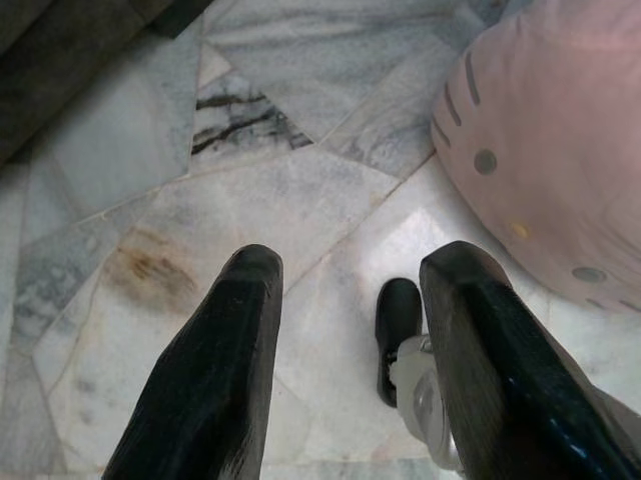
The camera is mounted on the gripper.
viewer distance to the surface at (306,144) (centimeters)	66
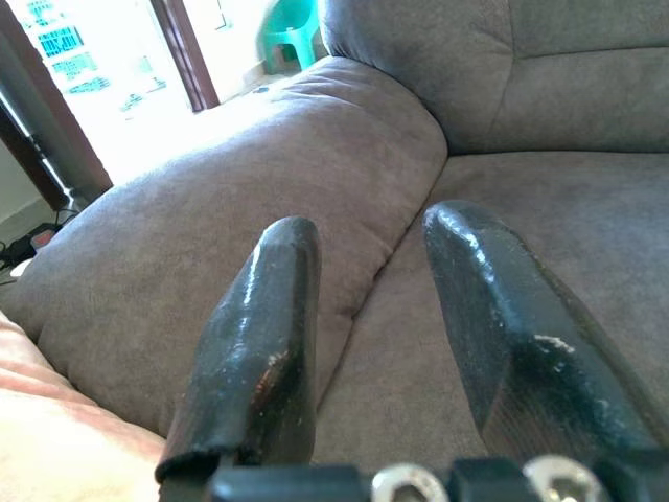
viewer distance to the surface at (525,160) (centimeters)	55
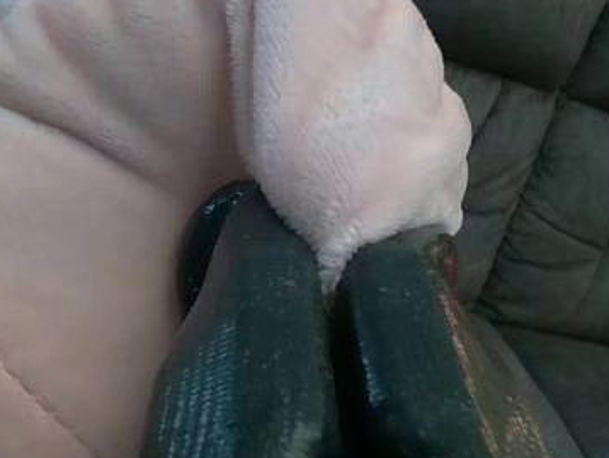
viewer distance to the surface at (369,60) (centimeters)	10
